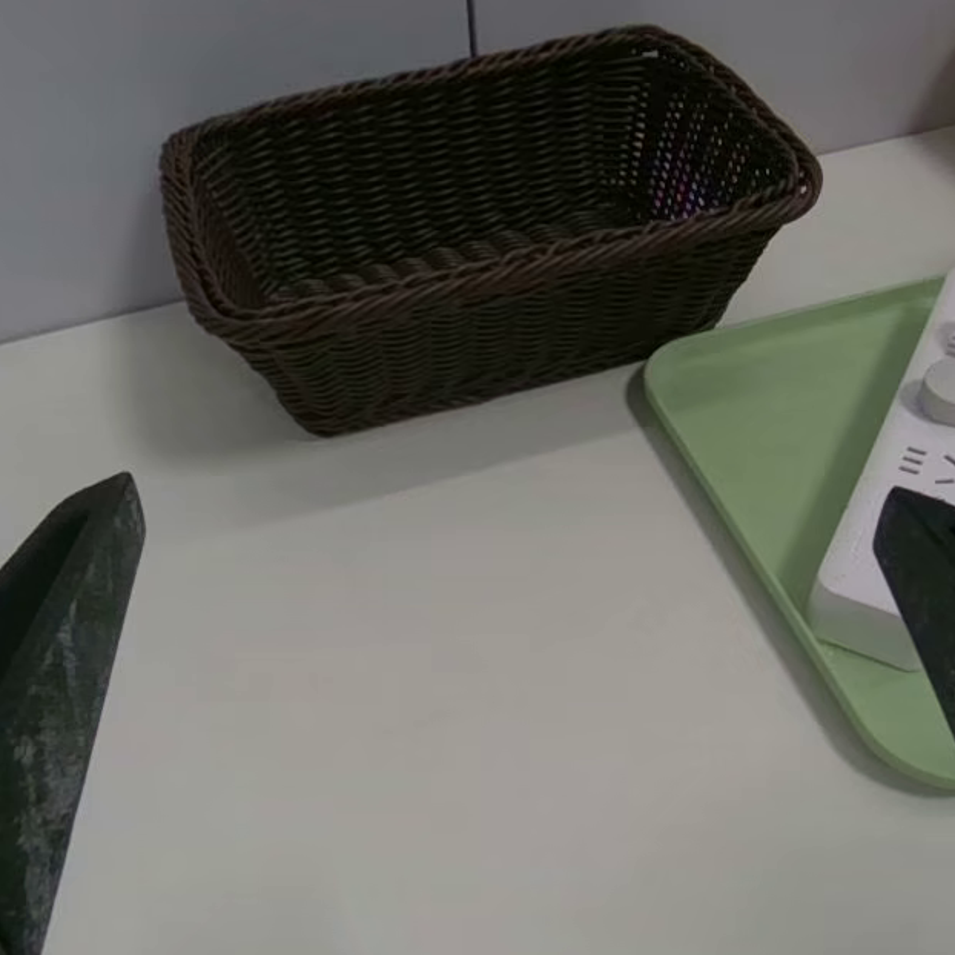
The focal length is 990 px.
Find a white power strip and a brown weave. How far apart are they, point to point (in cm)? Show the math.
White power strip: at (932, 458), depth ~ 41.0 cm
Brown weave: at (462, 228), depth ~ 59.5 cm
Difference in the image plane ~ 24.4 cm
Depth difference = 59.5 - 41.0 = 18.5 cm
Straight-line distance = sqrt(difference in the image plane**2 + depth difference**2) = sqrt(24.4**2 + 18.5**2) = 30.6 cm
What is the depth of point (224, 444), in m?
0.520
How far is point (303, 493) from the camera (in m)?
0.488
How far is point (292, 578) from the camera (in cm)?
45.2
